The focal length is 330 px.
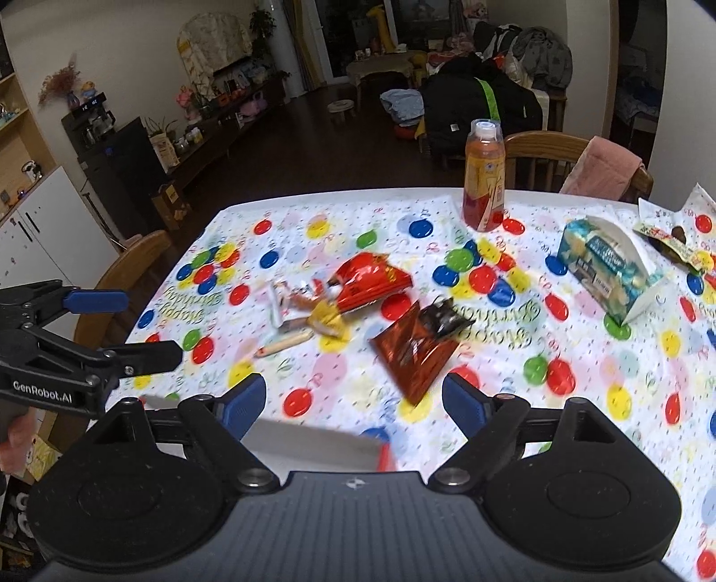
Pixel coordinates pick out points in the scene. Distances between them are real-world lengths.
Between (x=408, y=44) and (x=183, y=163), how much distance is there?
3405mm

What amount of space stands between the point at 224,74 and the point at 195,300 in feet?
12.383

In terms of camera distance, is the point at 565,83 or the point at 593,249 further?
the point at 565,83

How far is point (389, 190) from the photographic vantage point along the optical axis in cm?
66.6

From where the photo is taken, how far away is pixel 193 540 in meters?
0.037

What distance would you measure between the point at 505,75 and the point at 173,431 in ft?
6.924

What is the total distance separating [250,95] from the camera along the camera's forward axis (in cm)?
323.9

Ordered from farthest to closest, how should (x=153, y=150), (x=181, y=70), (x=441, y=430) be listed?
(x=181, y=70) > (x=153, y=150) > (x=441, y=430)

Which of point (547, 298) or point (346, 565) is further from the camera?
point (547, 298)

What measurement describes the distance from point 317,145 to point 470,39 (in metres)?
2.652

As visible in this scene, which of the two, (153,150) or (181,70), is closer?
(153,150)

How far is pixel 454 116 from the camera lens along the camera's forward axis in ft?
5.317

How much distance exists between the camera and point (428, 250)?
52.8 cm

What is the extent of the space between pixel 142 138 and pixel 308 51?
318.3cm

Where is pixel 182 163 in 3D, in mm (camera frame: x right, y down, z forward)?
(-1427, -1120, 2365)

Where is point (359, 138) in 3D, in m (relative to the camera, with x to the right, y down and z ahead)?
(0.044, -1.343, 2.596)

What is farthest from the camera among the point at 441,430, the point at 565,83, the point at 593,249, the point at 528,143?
the point at 565,83

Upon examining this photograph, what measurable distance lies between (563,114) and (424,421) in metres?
2.117

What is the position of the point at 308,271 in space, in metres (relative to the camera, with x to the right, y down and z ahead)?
(-0.076, -0.043, 0.548)

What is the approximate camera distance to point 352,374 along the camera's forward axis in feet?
1.344

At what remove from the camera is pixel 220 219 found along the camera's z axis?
2.388 feet

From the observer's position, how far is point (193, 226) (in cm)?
218.5

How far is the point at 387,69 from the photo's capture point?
2814mm
